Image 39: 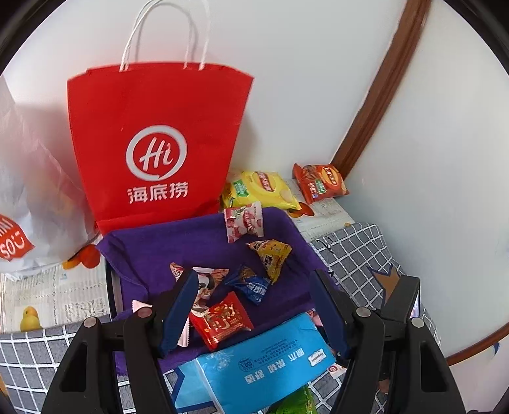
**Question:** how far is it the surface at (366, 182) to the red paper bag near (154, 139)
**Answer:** 24.7 inches

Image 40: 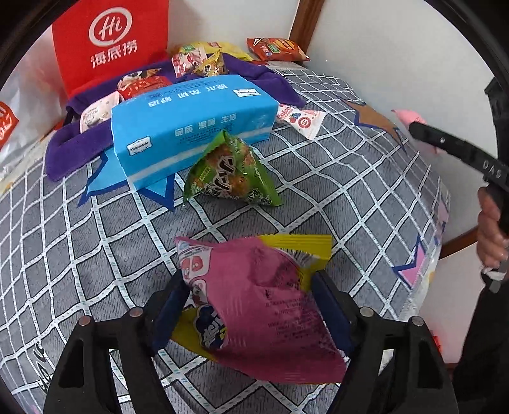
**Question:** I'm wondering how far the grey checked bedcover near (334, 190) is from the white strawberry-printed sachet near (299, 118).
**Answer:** 4.6 inches

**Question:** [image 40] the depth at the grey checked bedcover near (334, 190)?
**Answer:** 7.1 inches

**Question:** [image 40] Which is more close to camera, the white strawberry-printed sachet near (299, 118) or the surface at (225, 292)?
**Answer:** The surface at (225, 292)

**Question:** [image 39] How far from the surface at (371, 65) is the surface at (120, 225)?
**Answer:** 28.1 inches

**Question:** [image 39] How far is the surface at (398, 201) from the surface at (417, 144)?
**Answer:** 7.5 inches

